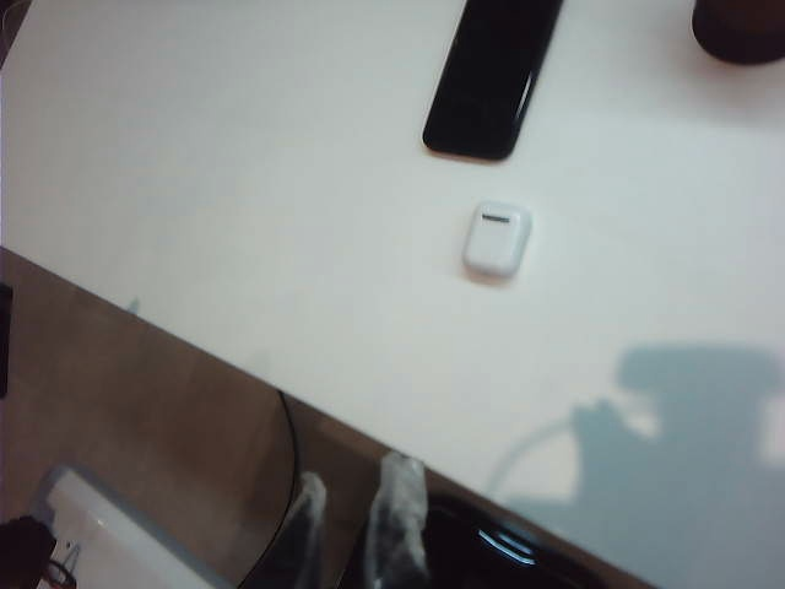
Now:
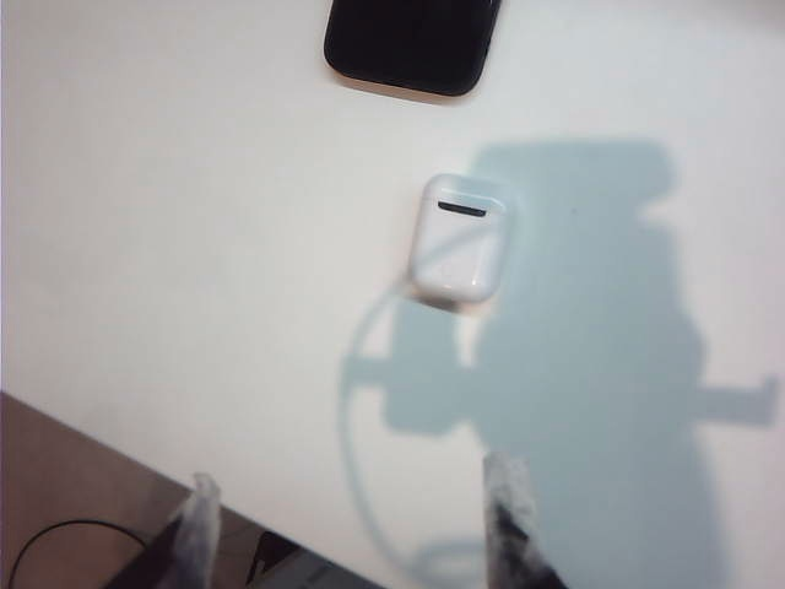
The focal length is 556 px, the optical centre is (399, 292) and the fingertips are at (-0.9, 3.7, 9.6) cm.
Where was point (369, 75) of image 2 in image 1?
[448, 149]
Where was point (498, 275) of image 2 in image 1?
[517, 260]
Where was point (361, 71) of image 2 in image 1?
[443, 147]
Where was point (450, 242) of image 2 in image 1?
[488, 236]
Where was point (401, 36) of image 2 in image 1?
[468, 127]
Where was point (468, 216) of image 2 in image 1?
[499, 222]
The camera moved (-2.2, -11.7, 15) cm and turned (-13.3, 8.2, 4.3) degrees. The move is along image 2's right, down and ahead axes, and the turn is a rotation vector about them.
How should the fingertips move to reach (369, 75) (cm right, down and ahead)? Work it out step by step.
In image 1: (448, 149)
Lens distortion: small
Corrected for the turn = (448, 149) rotated by (13.3, -8.2, -4.3) degrees = (352, -1)
Shift in y = -1 - 75 = -76 px
Pixels from centre = -1 - 292 = -293 px
Depth = (focal length × move down - pixels from centre × move ahead) / shift = (556 × (-11.7) - (-293) × 15) / (-76) = (-6505.2 - (-4395)) / (-76) = -2110.2 / (-76) = 27.8 cm
Right of the camera = (x - centre x) × depth / focal length = (369 - 399) × 27.8 / 556 = -1.5 cm
Down from the camera = (y - centre y) × depth / focal length = (75 - 292) × 27.8 / 556 = -10.9 cm
Offset = (right, down, depth) - fingertips = (-1.5, -10.9, 27.8) - (-0.9, 3.7, 9.6) = (-0.6, -14.6, 18.2) cm
Between the fingers? no
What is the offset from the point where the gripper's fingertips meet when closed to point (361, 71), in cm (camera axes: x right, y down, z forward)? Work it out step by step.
In image 1: (443, 147)
Lens distortion: small
Corrected for the turn = (443, 147) rotated by (13.3, -8.2, -4.3) degrees = (346, -3)
Shift in y = -3 - 71 = -74 px
Pixels from centre = -3 - 292 = -295 px
Depth = (focal length × move down - pixels from centre × move ahead) / shift = (556 × (-11.7) - (-295) × 15) / (-74) = (-6505.2 - (-4425)) / (-74) = -2080.2 / (-74) = 28.1 cm
Right of the camera = (x - centre x) × depth / focal length = (361 - 399) × 28.1 / 556 = -1.9 cm
Down from the camera = (y - centre y) × depth / focal length = (71 - 292) × 28.1 / 556 = -11.2 cm
Offset = (right, down, depth) - fingertips = (-1.9, -11.2, 28.1) - (-0.9, 3.7, 9.6) = (-1.0, -14.9, 18.5) cm
Between the fingers? no
